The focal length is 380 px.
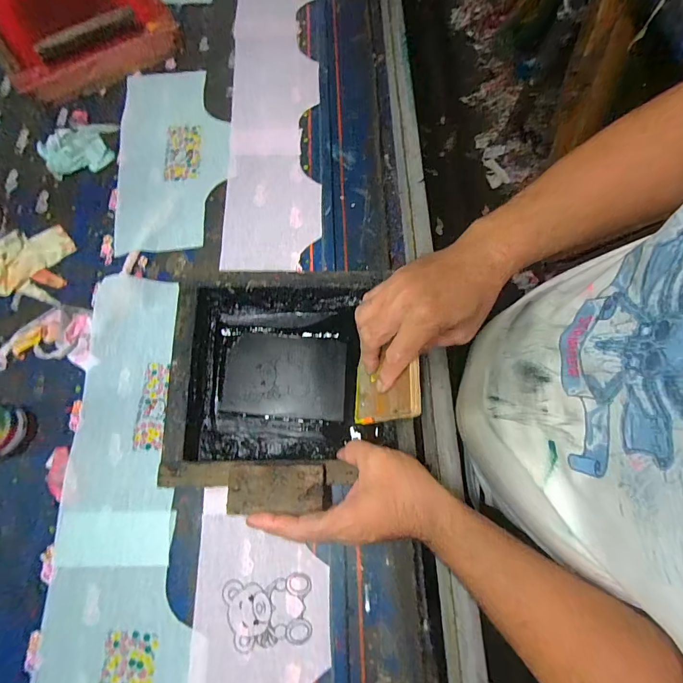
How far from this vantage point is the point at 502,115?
1.915 m

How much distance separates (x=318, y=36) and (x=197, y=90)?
23.9 centimetres

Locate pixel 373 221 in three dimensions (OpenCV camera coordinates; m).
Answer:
(0.045, -0.170, 0.540)

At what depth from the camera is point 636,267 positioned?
27.4 cm

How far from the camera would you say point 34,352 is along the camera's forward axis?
1.524 feet

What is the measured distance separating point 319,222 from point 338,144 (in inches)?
5.82

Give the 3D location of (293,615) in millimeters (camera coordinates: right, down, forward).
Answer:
(-48, 276, 385)

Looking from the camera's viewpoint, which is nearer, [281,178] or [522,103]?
[281,178]

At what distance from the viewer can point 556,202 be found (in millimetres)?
338

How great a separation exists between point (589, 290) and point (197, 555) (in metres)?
0.456

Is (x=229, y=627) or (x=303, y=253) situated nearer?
(x=229, y=627)

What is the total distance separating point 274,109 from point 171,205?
0.227m

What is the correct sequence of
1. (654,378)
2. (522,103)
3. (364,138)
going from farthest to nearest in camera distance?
(522,103) → (364,138) → (654,378)

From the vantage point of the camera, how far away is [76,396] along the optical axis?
456 millimetres

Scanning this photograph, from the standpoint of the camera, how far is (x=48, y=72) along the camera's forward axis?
1.826 feet

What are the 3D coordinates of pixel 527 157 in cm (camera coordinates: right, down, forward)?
(86.3, -85.2, 176.9)

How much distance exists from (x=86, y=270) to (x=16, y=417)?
0.649 feet

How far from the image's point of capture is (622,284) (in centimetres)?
28.2

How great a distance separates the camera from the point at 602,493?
0.846 feet

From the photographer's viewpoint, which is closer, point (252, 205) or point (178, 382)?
point (178, 382)

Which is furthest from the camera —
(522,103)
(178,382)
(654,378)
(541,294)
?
(522,103)

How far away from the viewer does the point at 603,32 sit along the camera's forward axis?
1.251m

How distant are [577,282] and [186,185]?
51.4 centimetres
